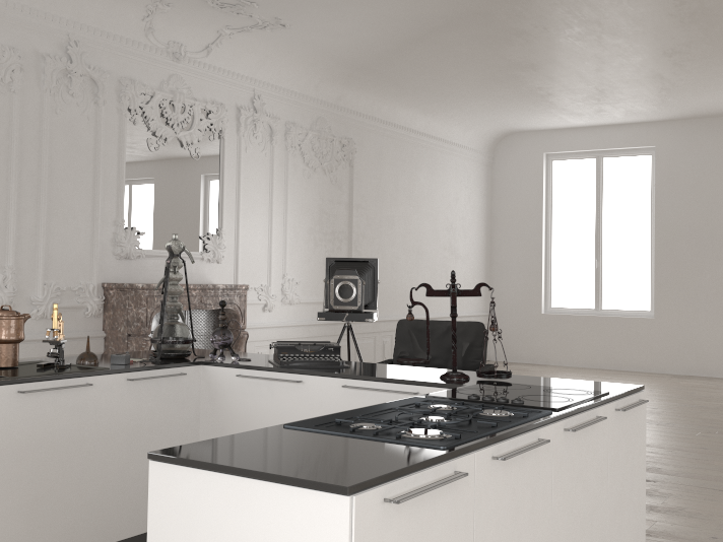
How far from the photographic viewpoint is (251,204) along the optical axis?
9634mm

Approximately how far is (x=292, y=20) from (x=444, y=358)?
3545mm

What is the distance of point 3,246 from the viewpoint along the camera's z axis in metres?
6.90

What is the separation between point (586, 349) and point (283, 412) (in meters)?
10.9

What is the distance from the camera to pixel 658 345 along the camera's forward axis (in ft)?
45.7

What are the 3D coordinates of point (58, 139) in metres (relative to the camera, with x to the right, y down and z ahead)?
(-2.54, -1.10, 7.35)

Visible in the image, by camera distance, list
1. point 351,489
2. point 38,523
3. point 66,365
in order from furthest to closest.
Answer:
point 66,365, point 38,523, point 351,489

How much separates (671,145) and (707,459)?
25.6 feet

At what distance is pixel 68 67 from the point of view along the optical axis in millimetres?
7361

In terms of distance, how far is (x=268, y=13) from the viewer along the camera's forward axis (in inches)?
331

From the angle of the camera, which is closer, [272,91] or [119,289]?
[119,289]

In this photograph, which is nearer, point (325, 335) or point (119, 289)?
point (119, 289)

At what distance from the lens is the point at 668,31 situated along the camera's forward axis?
9.00 m

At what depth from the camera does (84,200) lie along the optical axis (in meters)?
7.61

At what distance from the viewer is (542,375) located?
13142 millimetres

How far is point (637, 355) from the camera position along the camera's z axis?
46.2 ft

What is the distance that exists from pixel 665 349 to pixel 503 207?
3411 mm

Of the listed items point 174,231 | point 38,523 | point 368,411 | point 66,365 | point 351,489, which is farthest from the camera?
point 174,231

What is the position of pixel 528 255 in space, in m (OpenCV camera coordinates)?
(2.73, -0.26, 14.98)

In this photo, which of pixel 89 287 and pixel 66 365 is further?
pixel 89 287

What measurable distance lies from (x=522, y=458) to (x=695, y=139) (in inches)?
477

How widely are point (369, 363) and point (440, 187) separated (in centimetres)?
922

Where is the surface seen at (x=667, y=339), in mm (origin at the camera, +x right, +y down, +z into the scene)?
(4580, 1022, 13869)
